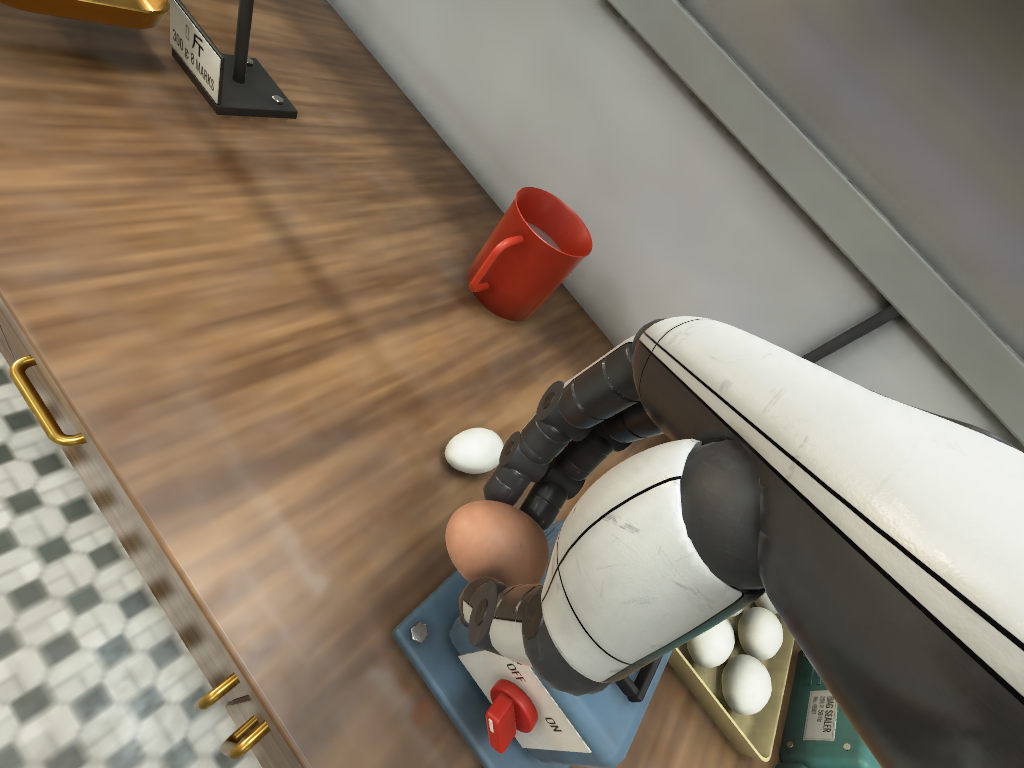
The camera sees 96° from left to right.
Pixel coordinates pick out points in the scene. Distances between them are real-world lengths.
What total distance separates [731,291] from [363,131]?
0.56 meters

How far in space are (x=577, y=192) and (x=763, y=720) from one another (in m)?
0.68

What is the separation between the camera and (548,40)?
616 mm

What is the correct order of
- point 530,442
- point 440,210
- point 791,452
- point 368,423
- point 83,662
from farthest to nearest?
point 83,662 > point 440,210 > point 368,423 > point 530,442 > point 791,452

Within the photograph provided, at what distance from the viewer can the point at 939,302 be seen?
18.13 inches

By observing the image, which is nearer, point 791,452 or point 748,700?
point 791,452

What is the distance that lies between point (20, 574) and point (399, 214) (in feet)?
3.23

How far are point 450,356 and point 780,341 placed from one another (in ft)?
1.36

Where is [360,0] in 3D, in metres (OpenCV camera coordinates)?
(-0.257, -0.651, 0.775)

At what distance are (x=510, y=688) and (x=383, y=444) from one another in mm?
225

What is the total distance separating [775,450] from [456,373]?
1.463 ft

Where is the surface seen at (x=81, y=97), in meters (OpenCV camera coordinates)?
(-0.422, -0.281, 0.448)

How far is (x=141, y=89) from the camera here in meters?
0.49

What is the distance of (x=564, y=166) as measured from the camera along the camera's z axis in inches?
26.26

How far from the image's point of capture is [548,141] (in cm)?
66.8

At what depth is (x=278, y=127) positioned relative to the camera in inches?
22.64

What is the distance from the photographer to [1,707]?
0.76 metres

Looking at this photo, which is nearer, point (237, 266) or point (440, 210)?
point (237, 266)

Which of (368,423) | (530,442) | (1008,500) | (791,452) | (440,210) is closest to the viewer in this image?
(1008,500)

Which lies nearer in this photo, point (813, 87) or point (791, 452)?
point (791, 452)

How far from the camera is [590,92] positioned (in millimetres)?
608

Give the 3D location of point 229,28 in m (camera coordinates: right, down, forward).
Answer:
(-0.387, -0.487, 0.626)

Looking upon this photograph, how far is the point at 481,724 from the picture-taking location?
338mm
